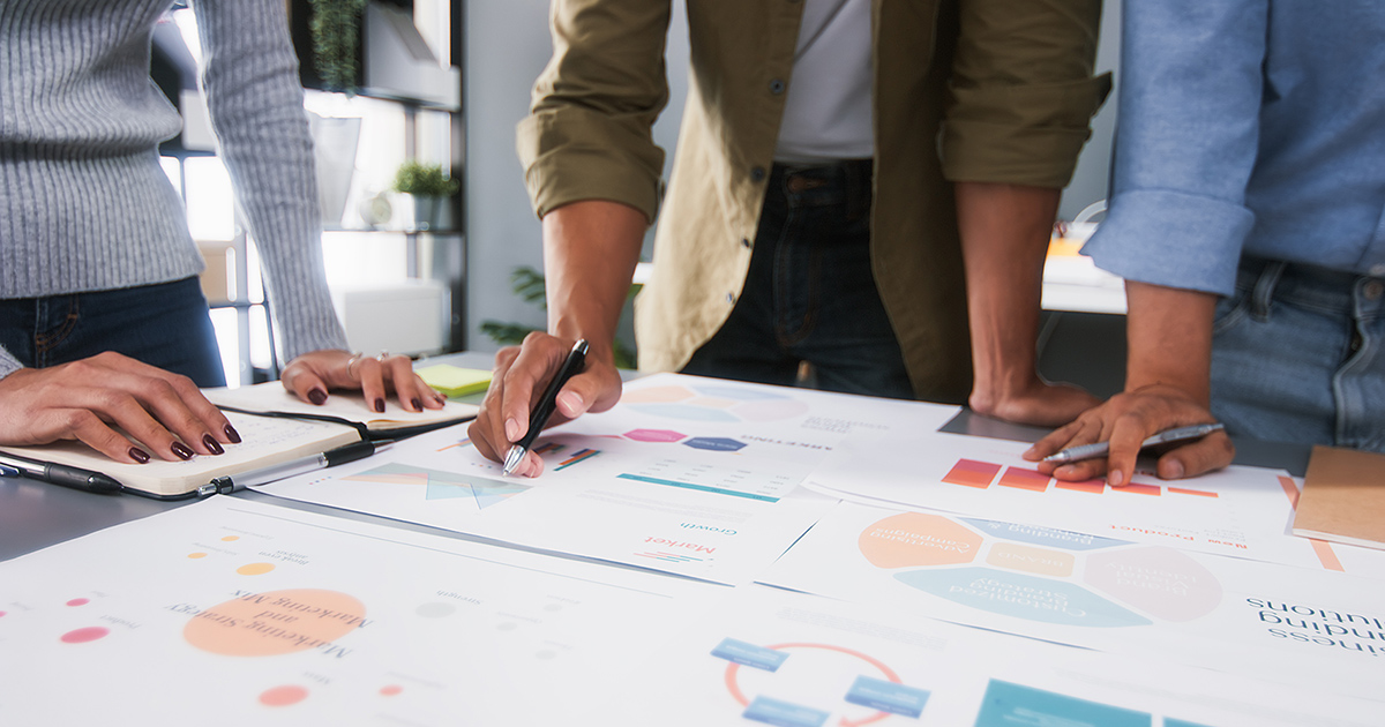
Q: the silver pen at (291, 469) how wide
I need it in m.
A: About 0.009 metres.
